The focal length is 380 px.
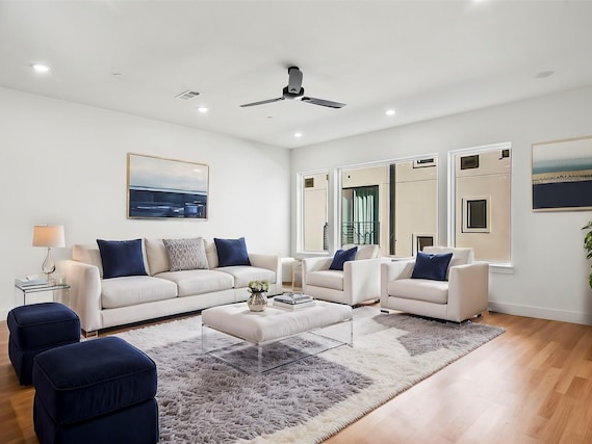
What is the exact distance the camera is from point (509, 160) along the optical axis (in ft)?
16.3

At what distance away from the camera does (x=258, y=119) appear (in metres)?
5.51

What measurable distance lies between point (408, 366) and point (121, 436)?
6.68ft

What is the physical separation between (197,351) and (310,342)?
1023 mm

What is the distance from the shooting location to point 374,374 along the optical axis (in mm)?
2734

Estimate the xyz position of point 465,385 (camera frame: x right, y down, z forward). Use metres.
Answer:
(1.18, 1.14, 2.61)

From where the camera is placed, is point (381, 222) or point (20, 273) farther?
point (381, 222)

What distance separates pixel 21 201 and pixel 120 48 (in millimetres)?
2334

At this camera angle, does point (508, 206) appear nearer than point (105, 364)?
No

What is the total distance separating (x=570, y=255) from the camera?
4311 millimetres

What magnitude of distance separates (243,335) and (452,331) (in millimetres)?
2265

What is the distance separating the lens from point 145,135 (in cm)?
544

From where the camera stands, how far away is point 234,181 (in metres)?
6.58

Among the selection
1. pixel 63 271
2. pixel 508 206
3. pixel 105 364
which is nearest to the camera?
pixel 105 364

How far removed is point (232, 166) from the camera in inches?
258

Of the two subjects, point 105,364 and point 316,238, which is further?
point 316,238

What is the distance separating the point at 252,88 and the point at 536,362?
385 cm

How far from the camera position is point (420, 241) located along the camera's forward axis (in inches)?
239

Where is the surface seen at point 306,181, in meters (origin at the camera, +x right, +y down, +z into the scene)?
(0.21, -0.83, 7.62)

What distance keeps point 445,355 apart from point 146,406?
2.40 meters

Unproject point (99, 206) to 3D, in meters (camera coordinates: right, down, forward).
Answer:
(-2.61, -0.21, 5.00)

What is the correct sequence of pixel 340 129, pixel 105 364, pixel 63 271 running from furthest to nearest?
pixel 340 129, pixel 63 271, pixel 105 364

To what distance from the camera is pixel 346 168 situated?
6805mm
